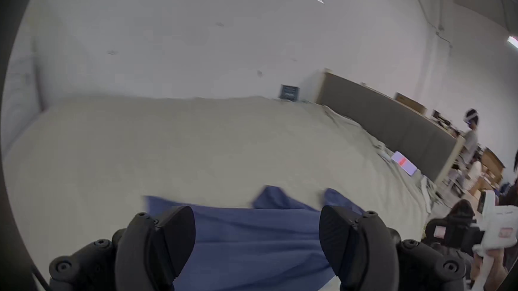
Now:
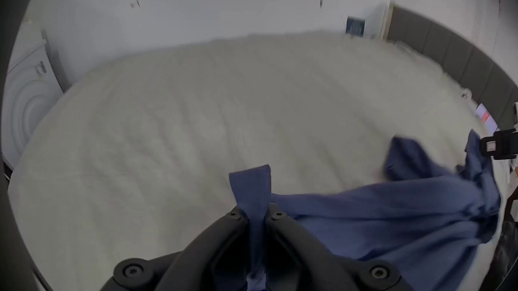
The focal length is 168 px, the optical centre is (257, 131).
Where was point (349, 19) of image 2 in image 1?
[283, 86]
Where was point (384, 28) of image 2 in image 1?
[316, 93]
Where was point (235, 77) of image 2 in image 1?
[174, 140]
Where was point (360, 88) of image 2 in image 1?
[256, 152]
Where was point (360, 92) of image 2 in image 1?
[255, 155]
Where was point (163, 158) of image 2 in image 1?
[128, 184]
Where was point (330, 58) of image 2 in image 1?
[247, 127]
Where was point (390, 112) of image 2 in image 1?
[272, 170]
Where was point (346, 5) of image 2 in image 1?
[283, 73]
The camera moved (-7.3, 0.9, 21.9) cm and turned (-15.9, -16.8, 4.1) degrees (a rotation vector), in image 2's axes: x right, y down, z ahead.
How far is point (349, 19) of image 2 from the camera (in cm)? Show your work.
In image 1: (283, 86)
Lens distortion: too large to triangulate
Depth: about 83.1 cm
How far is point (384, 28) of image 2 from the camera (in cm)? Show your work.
In image 1: (316, 93)
Lens distortion: too large to triangulate
Depth: about 86.0 cm
